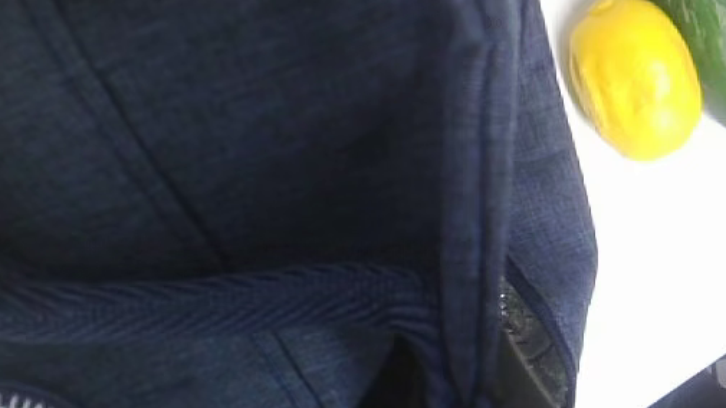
(1) The lemon, length end to end in centimeters? Leave out the unit.
Solution: 7.1
(2) Estimate how far from the lens the lemon is. I need it in centimeters. Leave out the unit.
Solution: 29.0
